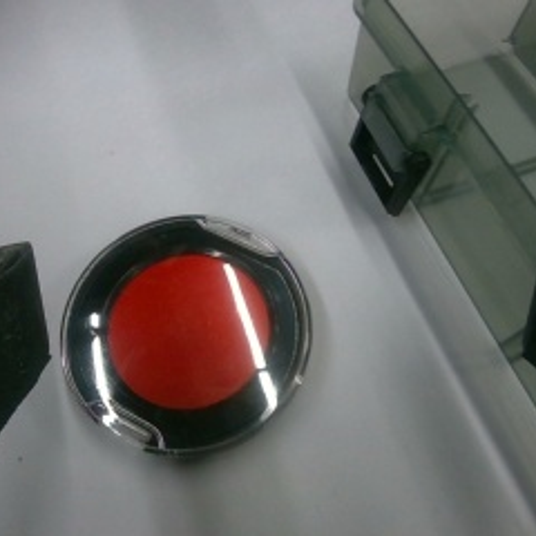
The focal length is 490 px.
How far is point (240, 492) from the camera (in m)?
0.109
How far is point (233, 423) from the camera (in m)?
0.109
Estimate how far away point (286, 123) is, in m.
0.157
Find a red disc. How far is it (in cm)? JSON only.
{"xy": [188, 313], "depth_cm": 12.1}
